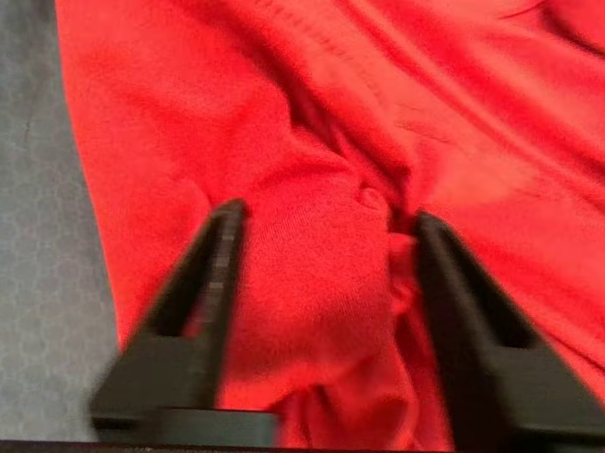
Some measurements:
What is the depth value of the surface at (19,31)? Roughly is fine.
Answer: The camera is 5 inches from the surface at (19,31).
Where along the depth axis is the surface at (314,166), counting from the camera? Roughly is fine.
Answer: Its depth is about 5 inches.
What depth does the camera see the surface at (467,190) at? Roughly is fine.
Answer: I'd say 5 inches.
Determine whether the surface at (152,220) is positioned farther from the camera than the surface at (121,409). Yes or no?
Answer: Yes.
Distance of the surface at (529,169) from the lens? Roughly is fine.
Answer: About 6 inches.
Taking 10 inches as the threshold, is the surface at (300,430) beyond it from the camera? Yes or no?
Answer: No.
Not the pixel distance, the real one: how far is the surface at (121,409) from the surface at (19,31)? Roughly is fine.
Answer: Somewhere around 5 inches.
